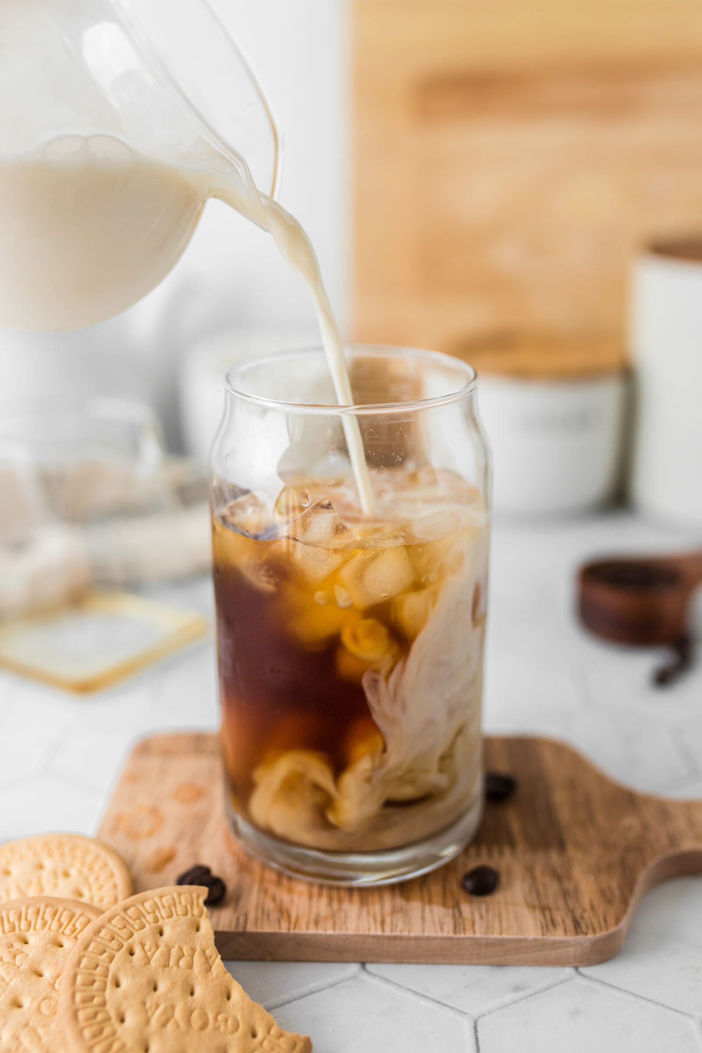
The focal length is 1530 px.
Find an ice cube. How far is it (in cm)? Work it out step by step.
Position in the image: (377, 576)
Edges: (343, 587), (412, 564)
Span in pixels = sqrt((412 - 343)^2 + (587 - 564)^2) = 73 px
Real span ≈ 1.9 cm
Distance from the camera = focal length * real span / span in pixels = 1530 * 1.9 / 73 = 39.8 cm
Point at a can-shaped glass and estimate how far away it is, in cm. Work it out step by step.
Position in the image: (354, 612)
Edges: (354, 346), (354, 882)
Span in pixels = 882 - 346 = 536 px
Real span ≈ 14.6 cm
Distance from the camera = focal length * real span / span in pixels = 1530 * 14.6 / 536 = 41.7 cm
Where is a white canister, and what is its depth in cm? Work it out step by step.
Position in the image: (553, 422)
Edges: (548, 338), (555, 513)
Span in pixels = sqrt((555 - 548)^2 + (513 - 338)^2) = 175 px
Real span ≈ 8.3 cm
Distance from the camera = focal length * real span / span in pixels = 1530 * 8.3 / 175 = 72.6 cm
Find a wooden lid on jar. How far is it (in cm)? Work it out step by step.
Position in the image: (544, 355)
Edges: (452, 353), (624, 357)
Span in pixels = sqrt((624 - 452)^2 + (357 - 353)^2) = 172 px
Real span ≈ 8.4 cm
Distance from the camera = focal length * real span / span in pixels = 1530 * 8.4 / 172 = 74.7 cm
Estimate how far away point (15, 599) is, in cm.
60.7
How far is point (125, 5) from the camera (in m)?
0.381
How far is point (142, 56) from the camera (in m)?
0.377
